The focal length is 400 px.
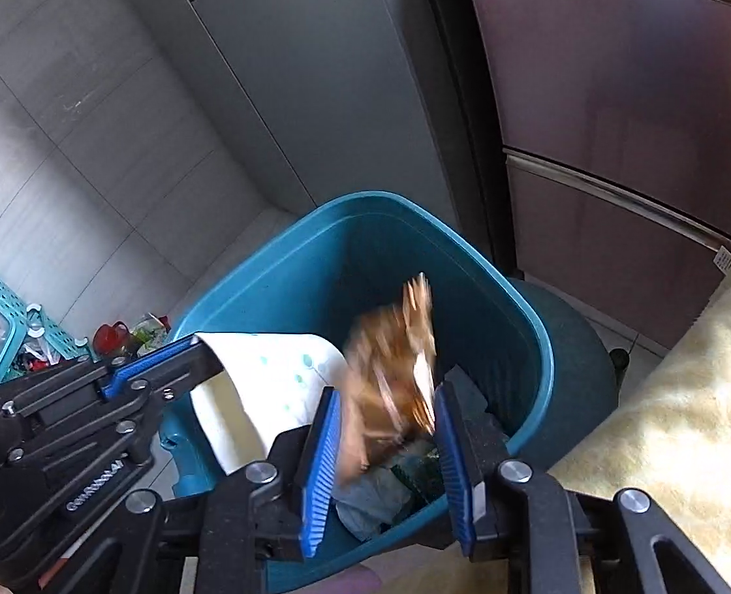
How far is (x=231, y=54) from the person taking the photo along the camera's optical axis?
2.288 feet

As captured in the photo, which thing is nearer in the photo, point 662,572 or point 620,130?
point 662,572

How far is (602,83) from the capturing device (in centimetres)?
35.3

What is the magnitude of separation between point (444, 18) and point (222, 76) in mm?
614

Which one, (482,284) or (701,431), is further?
(482,284)

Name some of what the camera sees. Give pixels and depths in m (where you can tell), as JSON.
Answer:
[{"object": "gold snack bag", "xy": [387, 357]}, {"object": "blue bin", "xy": [264, 292], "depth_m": 0.269}]

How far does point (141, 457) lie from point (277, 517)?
0.07 m

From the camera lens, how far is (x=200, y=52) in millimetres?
774

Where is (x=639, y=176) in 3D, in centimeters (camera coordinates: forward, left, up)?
(41.0, -34.9, 15.7)

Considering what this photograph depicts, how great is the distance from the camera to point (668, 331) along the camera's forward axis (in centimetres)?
56.1

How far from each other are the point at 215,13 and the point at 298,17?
26.1cm

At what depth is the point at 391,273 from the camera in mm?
280

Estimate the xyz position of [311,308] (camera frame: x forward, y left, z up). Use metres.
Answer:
(0.296, 0.040, -0.008)

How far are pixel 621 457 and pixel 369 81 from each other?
1.842 feet

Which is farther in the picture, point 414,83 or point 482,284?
point 414,83

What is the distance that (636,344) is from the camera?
0.65 m

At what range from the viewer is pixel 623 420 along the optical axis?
89mm

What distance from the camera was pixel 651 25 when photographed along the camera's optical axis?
24.8cm
